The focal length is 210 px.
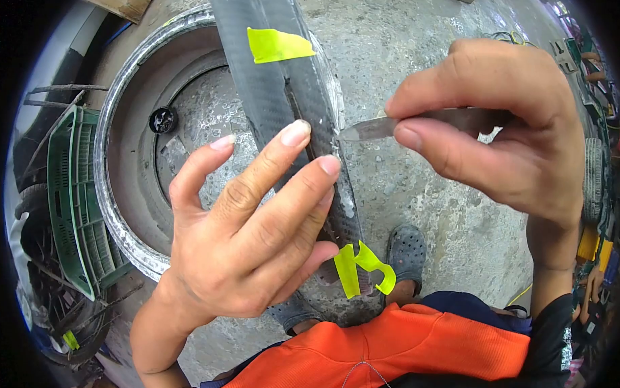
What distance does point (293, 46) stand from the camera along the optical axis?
0.08 metres

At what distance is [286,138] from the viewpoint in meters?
0.10

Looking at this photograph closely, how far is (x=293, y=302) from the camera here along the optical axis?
0.48 meters

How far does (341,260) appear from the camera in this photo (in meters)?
0.17

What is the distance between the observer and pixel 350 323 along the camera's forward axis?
0.54 m

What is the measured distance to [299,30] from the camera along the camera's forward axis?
0.261 feet

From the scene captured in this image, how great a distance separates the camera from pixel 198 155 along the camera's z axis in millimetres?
95

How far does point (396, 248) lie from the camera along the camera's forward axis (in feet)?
1.54

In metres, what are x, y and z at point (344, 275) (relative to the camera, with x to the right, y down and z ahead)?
(0.033, 0.079, 0.189)

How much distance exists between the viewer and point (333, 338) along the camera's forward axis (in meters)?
0.31

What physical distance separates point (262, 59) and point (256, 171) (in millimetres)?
57

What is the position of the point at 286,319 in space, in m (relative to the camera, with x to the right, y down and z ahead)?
(-0.065, 0.320, 0.464)

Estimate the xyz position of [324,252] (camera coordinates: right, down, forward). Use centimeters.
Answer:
(1.0, 4.2, 14.6)
